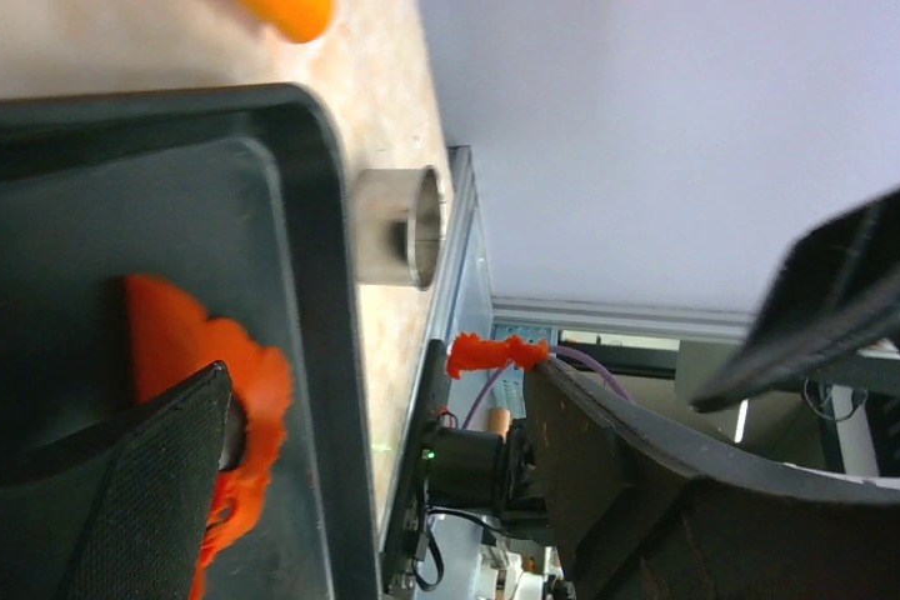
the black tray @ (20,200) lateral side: left
